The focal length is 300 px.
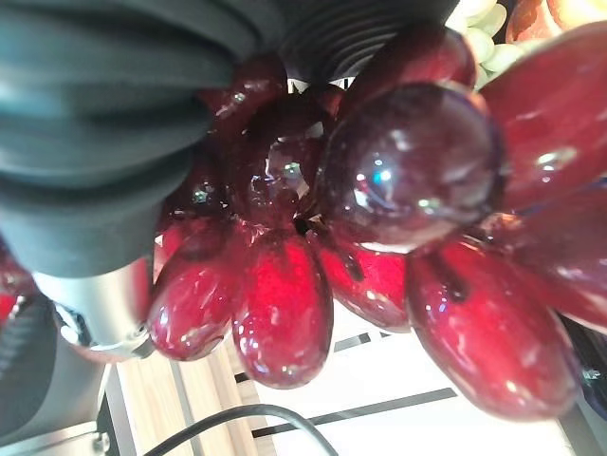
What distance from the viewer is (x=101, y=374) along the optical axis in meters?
0.125

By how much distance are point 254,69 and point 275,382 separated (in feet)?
0.258

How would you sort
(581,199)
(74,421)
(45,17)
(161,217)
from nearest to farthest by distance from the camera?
(45,17)
(581,199)
(161,217)
(74,421)

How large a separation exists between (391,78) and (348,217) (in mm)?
33

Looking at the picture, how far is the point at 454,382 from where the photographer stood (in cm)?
7.1

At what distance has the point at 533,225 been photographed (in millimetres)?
63

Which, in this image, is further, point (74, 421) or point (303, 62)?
point (74, 421)

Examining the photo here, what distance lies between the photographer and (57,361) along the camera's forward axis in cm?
12.6

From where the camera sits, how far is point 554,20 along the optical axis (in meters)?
0.242

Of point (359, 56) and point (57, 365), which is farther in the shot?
point (57, 365)

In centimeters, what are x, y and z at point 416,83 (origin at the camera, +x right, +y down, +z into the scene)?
(2.4, -3.0, 5.8)

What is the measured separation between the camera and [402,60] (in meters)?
0.066

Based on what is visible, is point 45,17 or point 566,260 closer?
point 45,17

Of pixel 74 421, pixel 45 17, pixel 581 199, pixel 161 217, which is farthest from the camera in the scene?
pixel 74 421

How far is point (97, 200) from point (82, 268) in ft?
0.057

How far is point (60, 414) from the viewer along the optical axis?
4.33 inches

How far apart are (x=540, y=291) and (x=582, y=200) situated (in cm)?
2.0

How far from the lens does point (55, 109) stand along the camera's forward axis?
0.127ft

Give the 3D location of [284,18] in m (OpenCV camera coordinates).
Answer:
(-0.001, -0.045, 0.060)

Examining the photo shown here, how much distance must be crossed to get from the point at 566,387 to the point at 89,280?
3.96 inches

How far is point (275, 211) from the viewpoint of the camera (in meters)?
0.081

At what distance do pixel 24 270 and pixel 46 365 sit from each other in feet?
0.145

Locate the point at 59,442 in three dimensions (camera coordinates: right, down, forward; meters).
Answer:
(-0.084, 0.073, 0.109)
